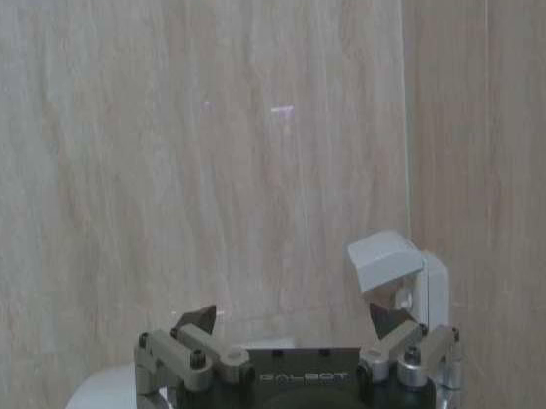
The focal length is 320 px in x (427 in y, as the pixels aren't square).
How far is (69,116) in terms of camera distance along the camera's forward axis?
2.139ft

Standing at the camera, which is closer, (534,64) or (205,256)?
(534,64)

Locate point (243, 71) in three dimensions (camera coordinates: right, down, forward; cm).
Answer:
(-5.9, -19.9, 64.3)

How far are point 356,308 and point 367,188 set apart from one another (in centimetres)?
20.2

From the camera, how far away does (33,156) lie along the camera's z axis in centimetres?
66.2

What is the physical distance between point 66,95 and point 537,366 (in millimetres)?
833

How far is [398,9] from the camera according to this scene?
635mm

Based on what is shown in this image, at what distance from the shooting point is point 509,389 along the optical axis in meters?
0.407

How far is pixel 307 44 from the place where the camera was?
2.098ft

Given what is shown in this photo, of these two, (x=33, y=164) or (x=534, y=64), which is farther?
(x=33, y=164)

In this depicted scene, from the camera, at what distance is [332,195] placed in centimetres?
67.6

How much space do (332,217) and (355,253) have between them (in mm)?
102

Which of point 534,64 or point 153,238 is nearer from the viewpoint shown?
point 534,64

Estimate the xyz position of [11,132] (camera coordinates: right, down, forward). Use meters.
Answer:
(-0.529, -0.108, 0.657)

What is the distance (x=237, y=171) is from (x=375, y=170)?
0.289 metres

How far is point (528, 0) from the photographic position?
0.338m

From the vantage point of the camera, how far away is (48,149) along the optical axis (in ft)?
2.165

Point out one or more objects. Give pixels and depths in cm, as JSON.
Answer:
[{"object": "white wall box", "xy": [396, 272], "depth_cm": 54.5}]
